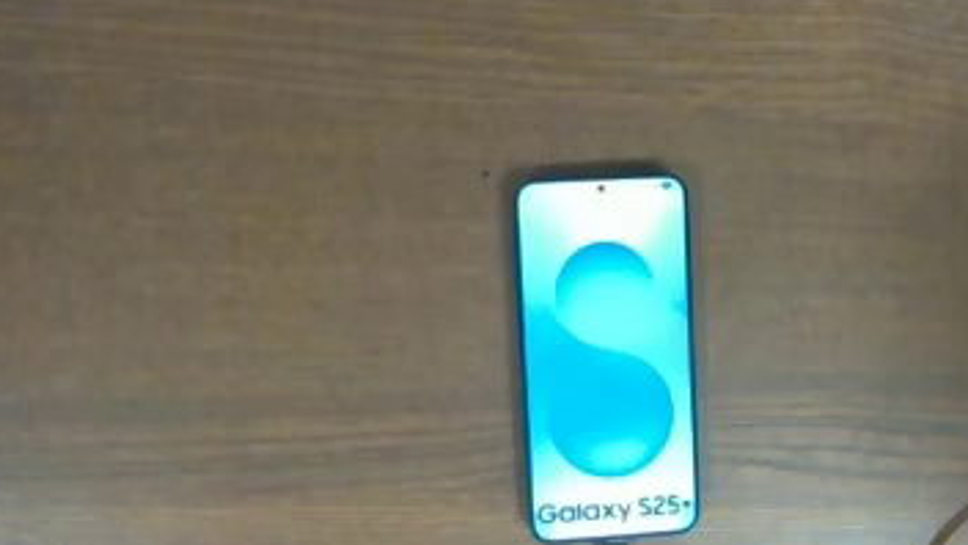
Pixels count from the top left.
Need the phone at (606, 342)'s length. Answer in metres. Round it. 0.16 m, roughly.
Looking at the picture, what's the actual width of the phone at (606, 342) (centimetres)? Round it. About 7 cm across.
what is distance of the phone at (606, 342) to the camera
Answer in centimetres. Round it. The phone at (606, 342) sits about 39 cm away.
